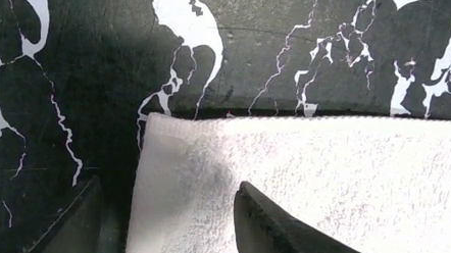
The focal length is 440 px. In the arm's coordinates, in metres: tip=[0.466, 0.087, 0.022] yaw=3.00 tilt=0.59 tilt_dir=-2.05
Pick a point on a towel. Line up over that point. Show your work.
Towel: pixel (447, 196)
Where the gripper would land: (162, 183)
Error right in the image ≈ 0.120 m
Error up in the image ≈ -0.017 m
Image right, in the arm's axes = (cos(yaw), sin(yaw)) = (cos(3.00), sin(3.00)) = (-0.990, 0.141)
Image up, in the arm's axes = (-sin(yaw), cos(yaw)) = (-0.141, -0.990)
Move = error right × image right + error up × image up = 0.120 × (-0.990, 0.141) + (-0.017) × (-0.141, -0.990) = (-0.116, 0.034) m
Target = tip + move = (0.466, 0.087) + (-0.116, 0.034) = (0.350, 0.121) m
Length of the move = √((-0.116)² + 0.034²) = 0.121 m
Lined up already (within 0.02 m)? 0.121 ≥ 0.02, so no
